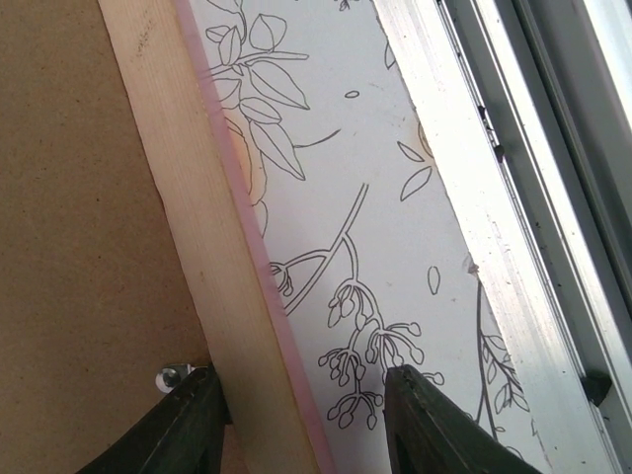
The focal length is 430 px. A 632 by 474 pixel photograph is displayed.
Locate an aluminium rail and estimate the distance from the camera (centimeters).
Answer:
(508,197), 12.4 centimeters

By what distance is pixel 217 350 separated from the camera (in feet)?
0.330

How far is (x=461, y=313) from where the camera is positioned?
0.352ft

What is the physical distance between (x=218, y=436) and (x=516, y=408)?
73mm

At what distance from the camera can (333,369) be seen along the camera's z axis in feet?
0.356

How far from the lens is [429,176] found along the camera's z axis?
106mm

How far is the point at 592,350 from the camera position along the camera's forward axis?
4.99 inches

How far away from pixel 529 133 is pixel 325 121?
59 mm

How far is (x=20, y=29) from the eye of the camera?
0.104 meters

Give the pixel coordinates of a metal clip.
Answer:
(172, 376)

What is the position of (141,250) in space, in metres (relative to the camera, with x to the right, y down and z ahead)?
(-0.044, 0.003, 0.106)

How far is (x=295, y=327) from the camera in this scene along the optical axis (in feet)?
0.355

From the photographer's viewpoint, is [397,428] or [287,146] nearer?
[397,428]

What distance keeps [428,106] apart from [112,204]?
0.089m

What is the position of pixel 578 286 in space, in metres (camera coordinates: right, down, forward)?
(0.074, 0.014, 0.124)

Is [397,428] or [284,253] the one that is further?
[284,253]

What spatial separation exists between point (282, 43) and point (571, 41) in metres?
0.073

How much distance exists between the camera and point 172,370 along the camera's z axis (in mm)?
104
